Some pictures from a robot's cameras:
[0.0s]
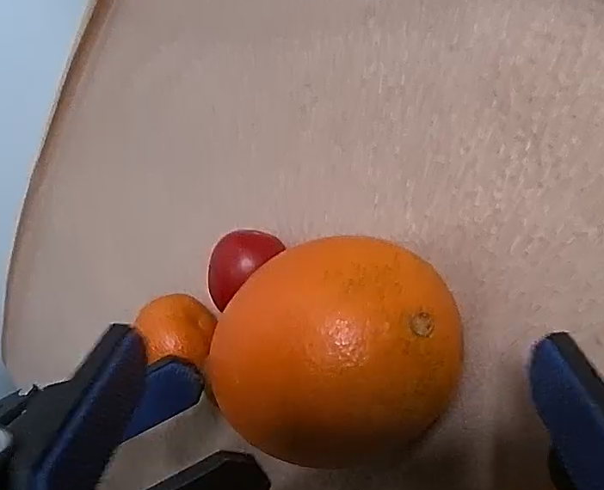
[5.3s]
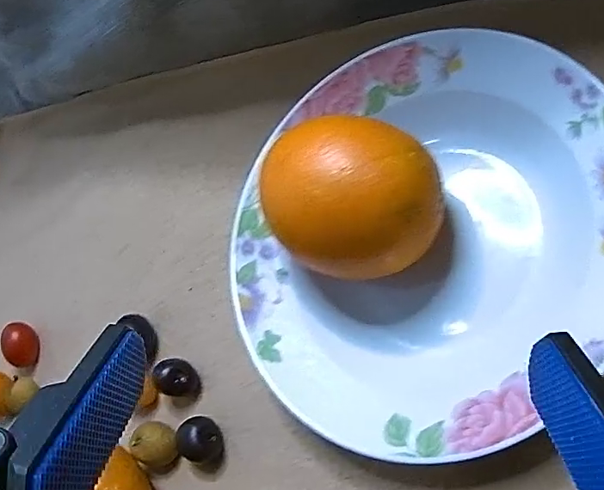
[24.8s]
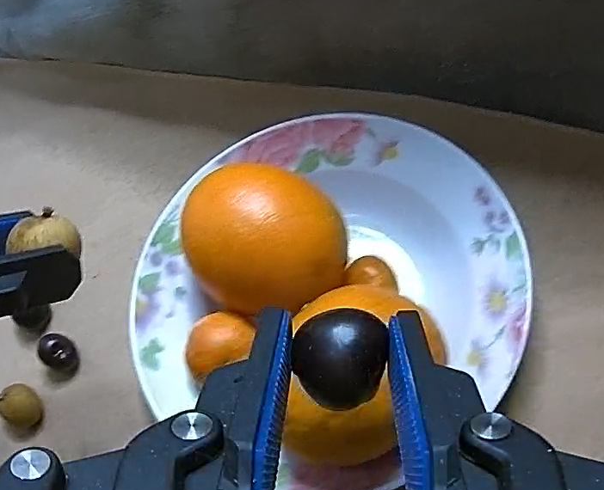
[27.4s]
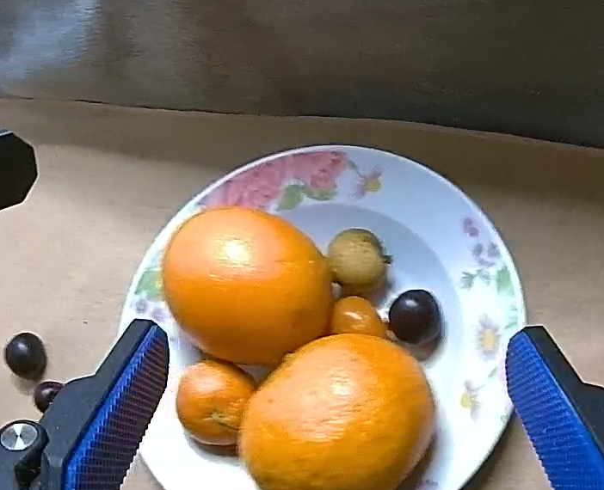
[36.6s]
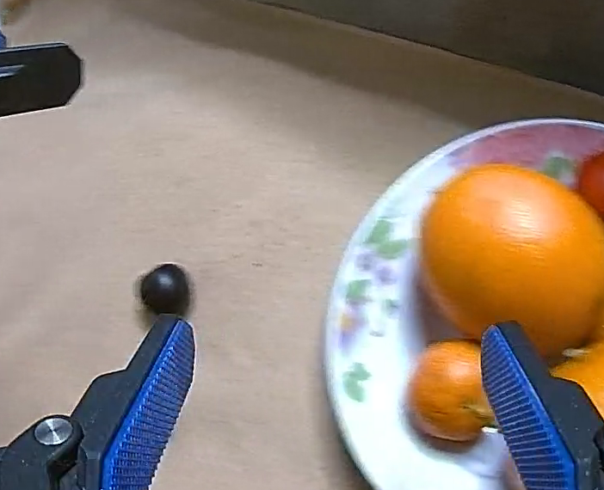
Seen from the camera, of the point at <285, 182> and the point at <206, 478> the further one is the point at <285, 182>.
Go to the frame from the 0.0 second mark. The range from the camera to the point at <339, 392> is 11.7 cm.
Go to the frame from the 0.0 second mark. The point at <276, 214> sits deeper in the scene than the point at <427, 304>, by 6.8 cm.
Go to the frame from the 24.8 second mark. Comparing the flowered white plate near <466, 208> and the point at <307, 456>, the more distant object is the flowered white plate near <466, 208>.
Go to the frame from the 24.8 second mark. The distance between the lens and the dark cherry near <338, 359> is 11.6 cm.
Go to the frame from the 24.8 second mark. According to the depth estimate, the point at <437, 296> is 22.8 cm from the camera.
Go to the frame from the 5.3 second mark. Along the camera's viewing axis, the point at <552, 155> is 19.4 cm out.
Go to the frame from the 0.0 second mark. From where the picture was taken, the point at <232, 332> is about 13.5 cm away.
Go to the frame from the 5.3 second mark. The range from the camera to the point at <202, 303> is 28.4 cm.
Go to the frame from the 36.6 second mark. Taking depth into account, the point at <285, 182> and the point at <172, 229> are 6.6 cm apart.
